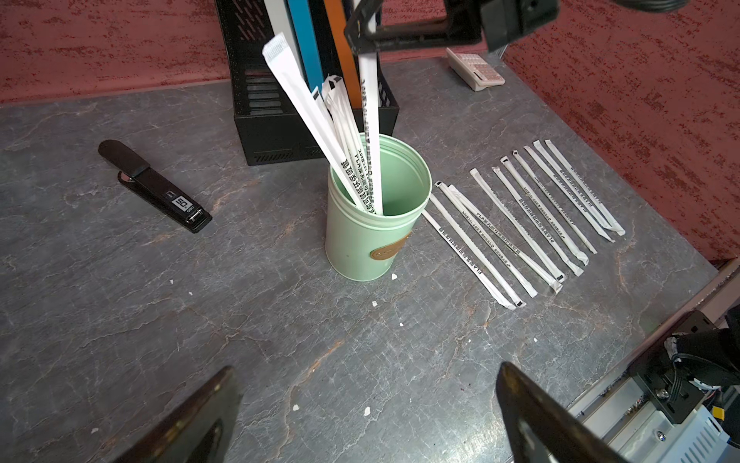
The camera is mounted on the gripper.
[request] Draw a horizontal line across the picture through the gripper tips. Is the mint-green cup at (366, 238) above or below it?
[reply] The mint-green cup at (366, 238) appears above the gripper tips in the picture.
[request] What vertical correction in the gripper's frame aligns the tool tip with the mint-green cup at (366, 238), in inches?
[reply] Move the gripper 1.6 in down.
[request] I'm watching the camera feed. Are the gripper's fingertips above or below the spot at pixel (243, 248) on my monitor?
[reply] In the image, the gripper's fingertips are below the spot at pixel (243, 248).
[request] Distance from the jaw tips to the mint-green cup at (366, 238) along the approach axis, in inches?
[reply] About 6.8 in, forward only.
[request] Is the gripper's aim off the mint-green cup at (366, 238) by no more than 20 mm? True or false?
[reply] False.
